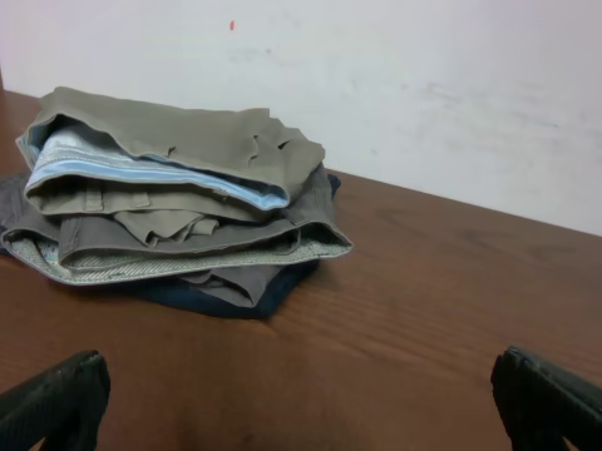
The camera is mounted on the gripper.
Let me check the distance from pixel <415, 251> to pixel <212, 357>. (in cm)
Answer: 27 cm
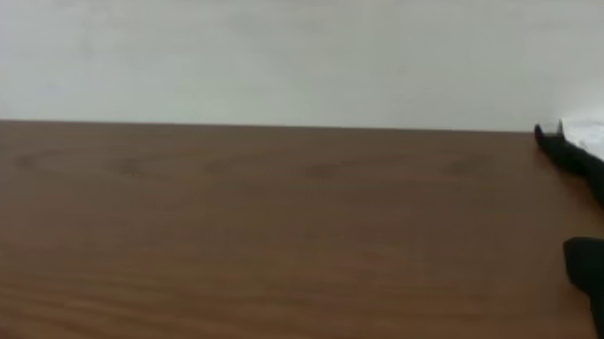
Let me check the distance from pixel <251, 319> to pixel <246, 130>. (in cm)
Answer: 32 cm
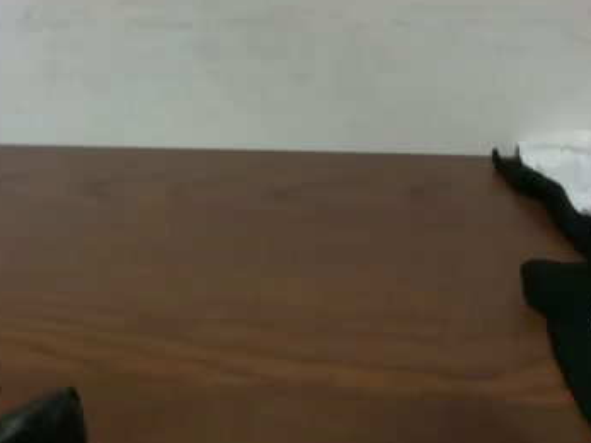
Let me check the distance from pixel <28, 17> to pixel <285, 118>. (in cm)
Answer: 29 cm
